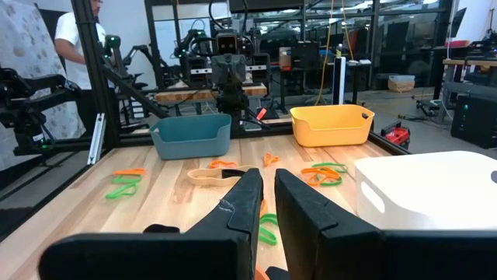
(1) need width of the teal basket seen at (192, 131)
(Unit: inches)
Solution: 7.5 in
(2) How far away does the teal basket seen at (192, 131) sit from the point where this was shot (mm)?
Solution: 739 mm
